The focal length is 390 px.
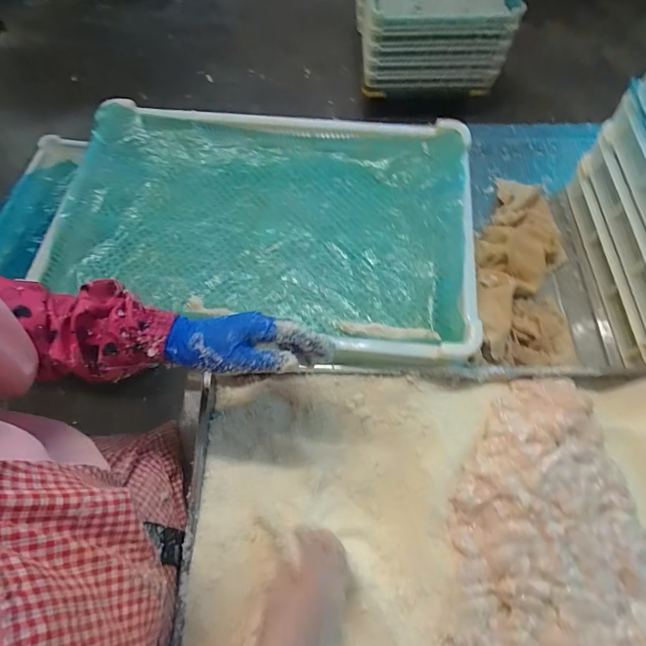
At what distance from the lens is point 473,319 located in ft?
1.548

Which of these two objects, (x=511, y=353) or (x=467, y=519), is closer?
(x=467, y=519)

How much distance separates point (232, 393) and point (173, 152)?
17.01 inches

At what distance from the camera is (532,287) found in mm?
604

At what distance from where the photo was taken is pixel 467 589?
0.397 metres

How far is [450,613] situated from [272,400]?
0.973ft

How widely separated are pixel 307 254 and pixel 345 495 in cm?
33.3

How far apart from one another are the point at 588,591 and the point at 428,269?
0.405 metres

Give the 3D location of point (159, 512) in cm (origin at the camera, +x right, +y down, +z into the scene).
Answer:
(-17.7, 20.4, 42.0)

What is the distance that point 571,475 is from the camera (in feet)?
1.364

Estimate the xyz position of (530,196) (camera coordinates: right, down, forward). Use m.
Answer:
(0.360, -0.219, 0.684)

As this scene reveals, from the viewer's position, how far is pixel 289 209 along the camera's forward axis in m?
0.617

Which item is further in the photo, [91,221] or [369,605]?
[91,221]

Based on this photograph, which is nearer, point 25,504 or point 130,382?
point 25,504

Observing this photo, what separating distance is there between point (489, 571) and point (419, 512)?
86 millimetres

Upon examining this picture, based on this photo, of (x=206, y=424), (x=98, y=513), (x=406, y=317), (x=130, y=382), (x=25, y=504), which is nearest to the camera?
(x=25, y=504)

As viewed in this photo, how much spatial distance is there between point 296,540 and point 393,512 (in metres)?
0.121

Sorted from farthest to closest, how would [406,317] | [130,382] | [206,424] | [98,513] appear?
[130,382] > [406,317] > [206,424] > [98,513]

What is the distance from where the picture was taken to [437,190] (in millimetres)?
597

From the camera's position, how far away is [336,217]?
2.006ft

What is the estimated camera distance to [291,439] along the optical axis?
0.479 meters

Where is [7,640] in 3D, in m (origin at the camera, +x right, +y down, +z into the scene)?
(-0.139, 0.140, 0.171)

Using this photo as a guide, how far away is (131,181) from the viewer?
2.112ft
